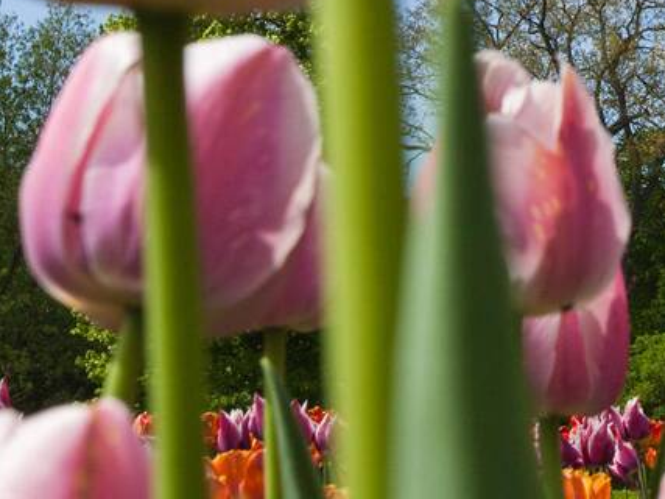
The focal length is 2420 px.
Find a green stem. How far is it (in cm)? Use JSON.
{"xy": [125, 359], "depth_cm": 52.5}
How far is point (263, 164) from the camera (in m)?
0.524
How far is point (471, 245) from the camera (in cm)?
49.9
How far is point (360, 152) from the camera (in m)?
0.501
